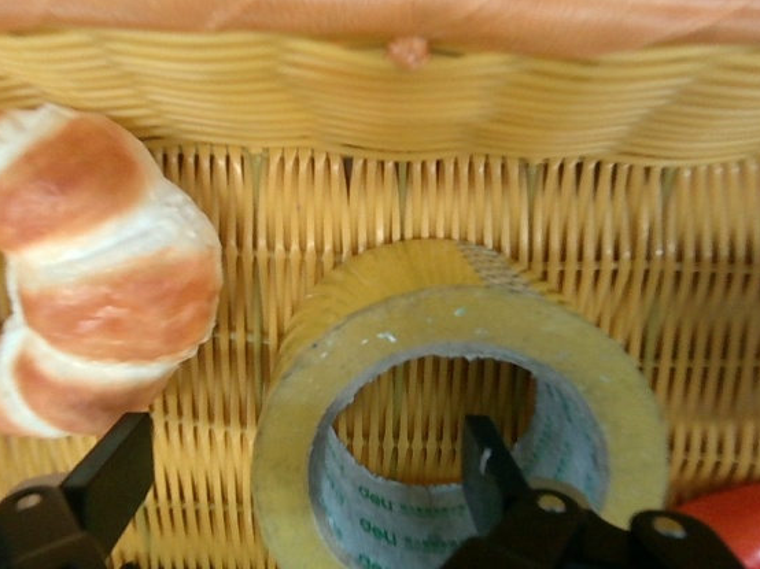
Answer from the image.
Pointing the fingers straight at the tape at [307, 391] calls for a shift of 2 mm right and 28 mm up.
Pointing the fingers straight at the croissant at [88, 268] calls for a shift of 52 mm left and 59 mm up.
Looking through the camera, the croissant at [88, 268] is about 131 mm away.
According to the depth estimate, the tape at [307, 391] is 134 mm from the camera.
